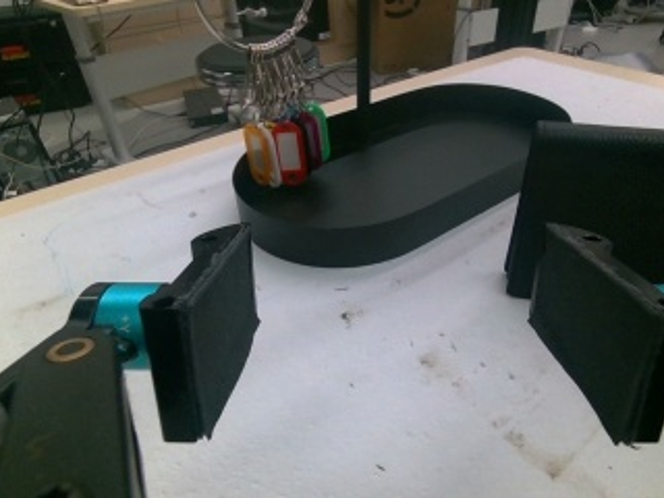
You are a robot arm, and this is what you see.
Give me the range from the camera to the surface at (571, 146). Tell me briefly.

Around 20 centimetres.

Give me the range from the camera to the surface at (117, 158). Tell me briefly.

Around 173 centimetres.

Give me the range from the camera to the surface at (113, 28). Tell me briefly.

Around 158 centimetres.

